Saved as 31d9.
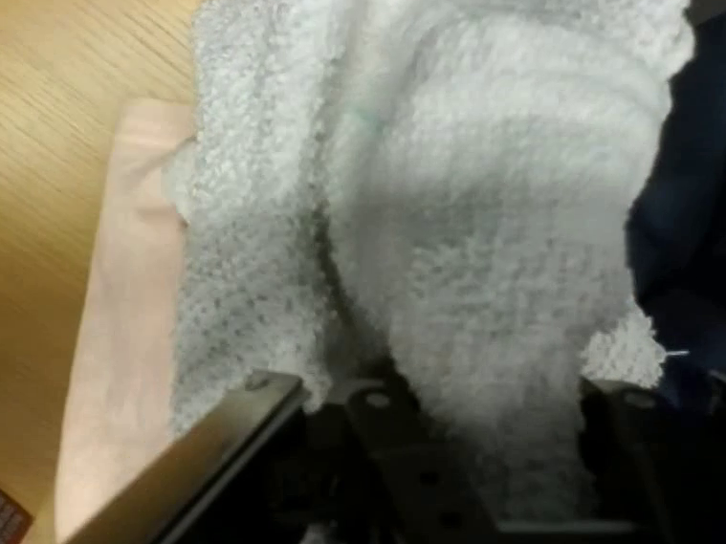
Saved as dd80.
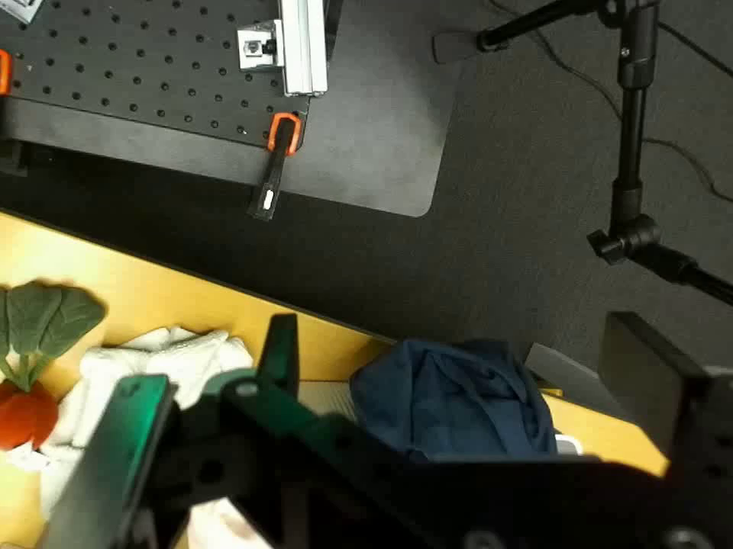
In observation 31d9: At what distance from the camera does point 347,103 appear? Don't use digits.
seventeen centimetres
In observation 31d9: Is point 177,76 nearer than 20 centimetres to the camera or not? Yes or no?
no
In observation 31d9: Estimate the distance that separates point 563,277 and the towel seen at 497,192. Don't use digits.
two centimetres
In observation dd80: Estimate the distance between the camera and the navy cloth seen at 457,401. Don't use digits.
fifty-seven centimetres
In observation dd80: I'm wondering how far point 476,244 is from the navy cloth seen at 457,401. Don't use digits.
one hundred centimetres
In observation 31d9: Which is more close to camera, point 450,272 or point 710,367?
point 450,272
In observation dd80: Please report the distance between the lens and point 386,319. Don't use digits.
one hundred fifty-three centimetres
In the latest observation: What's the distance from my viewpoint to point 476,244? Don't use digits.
one hundred fifty-three centimetres
